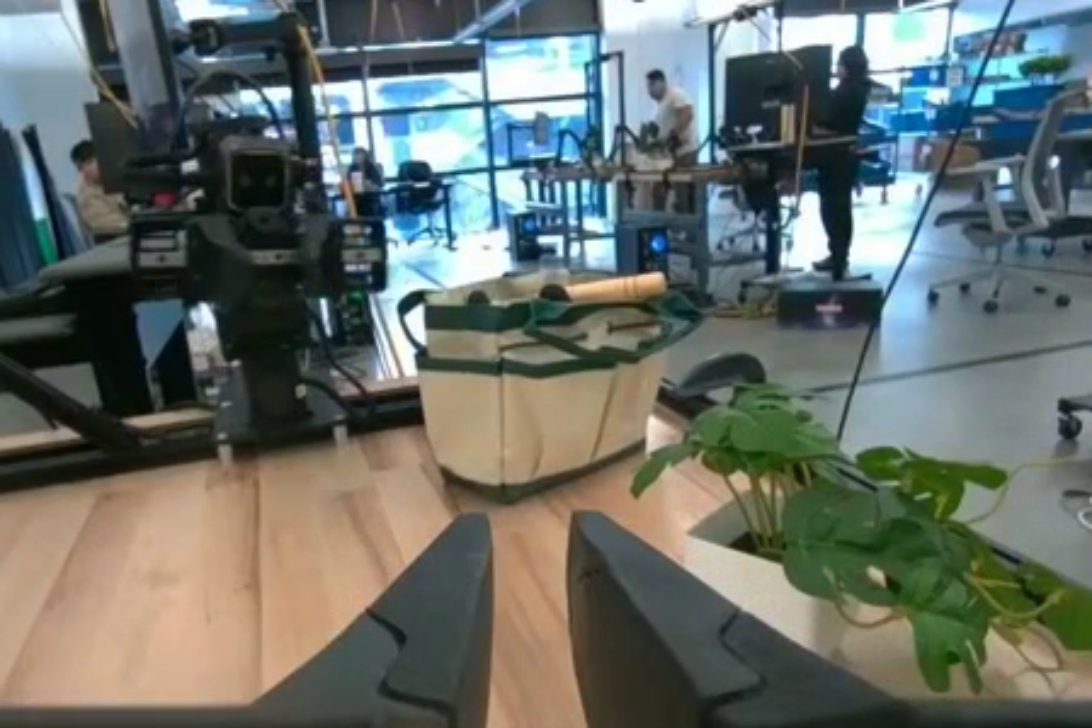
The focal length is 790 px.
How wide does the bag @ (539, 370) measure? (in mm) Return JSON.
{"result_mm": 189}

What is the distance between the camera and the bag @ (539, 370)? (in mm) Return JSON.
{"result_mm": 540}

